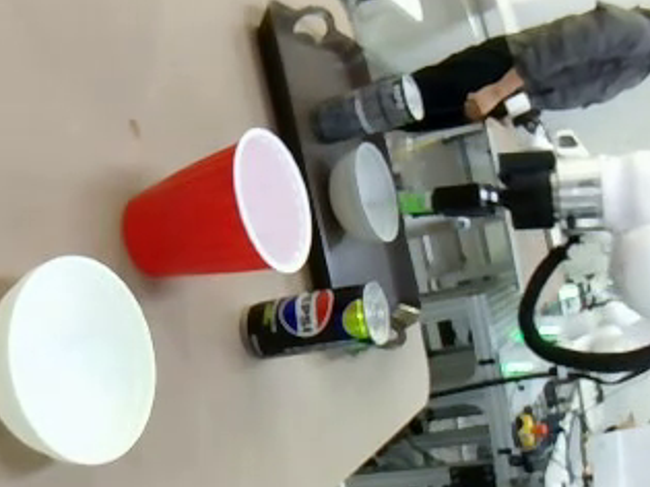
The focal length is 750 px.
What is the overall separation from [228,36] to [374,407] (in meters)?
0.445

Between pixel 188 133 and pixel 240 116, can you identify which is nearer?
pixel 188 133

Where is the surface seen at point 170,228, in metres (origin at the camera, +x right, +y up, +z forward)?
(-0.101, 0.011, 0.486)

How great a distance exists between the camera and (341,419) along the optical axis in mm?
763

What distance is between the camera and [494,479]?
279.0cm

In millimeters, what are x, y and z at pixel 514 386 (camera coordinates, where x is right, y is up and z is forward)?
(675, -491, 2554)

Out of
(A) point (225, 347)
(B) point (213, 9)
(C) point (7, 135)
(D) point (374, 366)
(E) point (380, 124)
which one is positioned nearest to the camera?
(C) point (7, 135)

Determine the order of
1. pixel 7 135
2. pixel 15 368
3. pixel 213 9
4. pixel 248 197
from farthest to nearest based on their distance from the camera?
pixel 213 9 > pixel 248 197 > pixel 7 135 > pixel 15 368

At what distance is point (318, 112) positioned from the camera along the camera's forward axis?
2.624 feet

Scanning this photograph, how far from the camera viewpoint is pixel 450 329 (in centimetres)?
255.0

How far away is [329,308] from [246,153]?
17.1 cm

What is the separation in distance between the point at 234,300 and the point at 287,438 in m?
0.137

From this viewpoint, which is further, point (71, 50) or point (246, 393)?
point (246, 393)

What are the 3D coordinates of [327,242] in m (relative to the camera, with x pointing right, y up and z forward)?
(0.002, 0.001, 0.794)

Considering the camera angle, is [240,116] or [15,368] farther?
[240,116]

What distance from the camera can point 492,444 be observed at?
260.7cm

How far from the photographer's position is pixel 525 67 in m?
2.393

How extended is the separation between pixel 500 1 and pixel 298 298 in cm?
327.7

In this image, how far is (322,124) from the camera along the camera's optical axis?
0.800 m

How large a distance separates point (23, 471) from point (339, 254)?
511 mm

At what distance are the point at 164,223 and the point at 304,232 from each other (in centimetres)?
9.6

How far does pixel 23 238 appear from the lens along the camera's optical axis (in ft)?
1.377

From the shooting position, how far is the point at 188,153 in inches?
23.82
